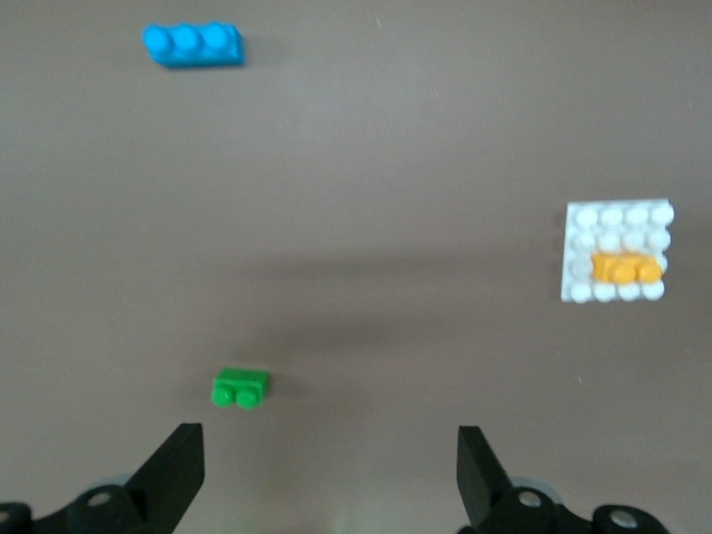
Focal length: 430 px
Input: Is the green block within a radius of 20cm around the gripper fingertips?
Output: No.
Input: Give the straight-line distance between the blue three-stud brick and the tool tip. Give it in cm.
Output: 45.0cm.
